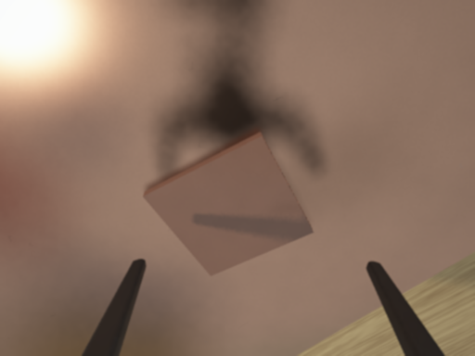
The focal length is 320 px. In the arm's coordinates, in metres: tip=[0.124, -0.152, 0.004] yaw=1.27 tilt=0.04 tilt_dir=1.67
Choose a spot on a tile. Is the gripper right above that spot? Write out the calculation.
Tile: at (231, 206)
Where the gripper would land: (250, 214)
Offset right in the picture ≈ -0.009 m
Offset up in the picture ≈ 0.005 m
Picture right, in the arm's axes = (cos(yaw), sin(yaw)) = (cos(1.27), sin(1.27)) = (0.296, 0.955)
Picture up, in the arm's axes = (-sin(yaw), cos(yaw)) = (-0.955, 0.296)
Move = offset right × picture right + offset up × picture up = -0.009 × (0.296, 0.955) + 0.005 × (-0.955, 0.296) = (-0.007, -0.007) m
Goal = tip + move = (0.124, -0.152) + (-0.007, -0.007) = (0.117, -0.159) m
Length of the move = √((-0.007)² + (-0.007)²) = 0.010 m
Lined up (within 0.02 m)? 0.010 < 0.02, so yes
